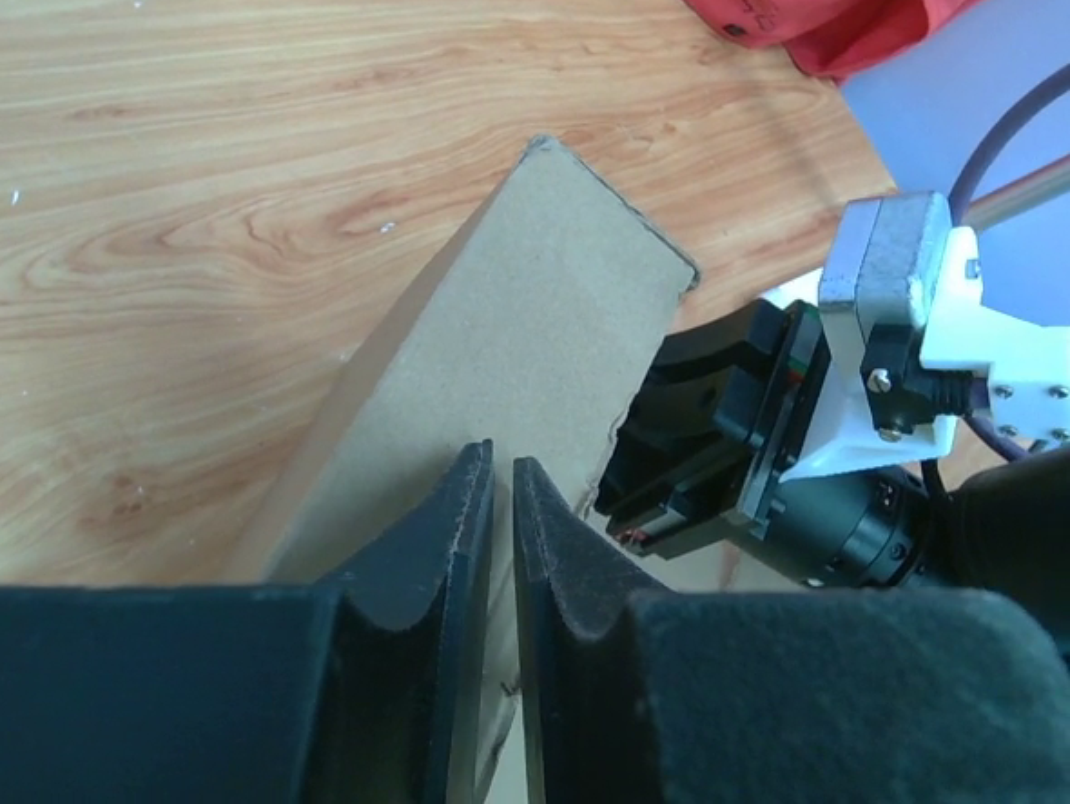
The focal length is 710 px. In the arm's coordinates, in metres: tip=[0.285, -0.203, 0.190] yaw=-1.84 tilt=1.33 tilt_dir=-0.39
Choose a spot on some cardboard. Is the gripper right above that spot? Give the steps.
Cardboard: at (523, 340)
Where the gripper would land: (306, 576)
Offset right in the image ~ 0.007 m
Offset up in the image ~ 0.033 m
Image right, in the arm's axes = (cos(yaw), sin(yaw)) = (cos(-1.84), sin(-1.84)) = (-0.266, -0.964)
Image up, in the arm's axes = (-sin(yaw), cos(yaw)) = (0.964, -0.266)
Move = offset right * image right + offset up * image up = 0.007 * (-0.266, -0.964) + 0.033 * (0.964, -0.266) = (0.030, -0.016) m
New position = tip + move = (0.285, -0.203) + (0.030, -0.016) = (0.315, -0.219) m
Distance to move = sqrt(0.030**2 + (-0.016)**2) = 0.034 m
Lined up (within 0.02 m)? 0.034 >= 0.02, so no
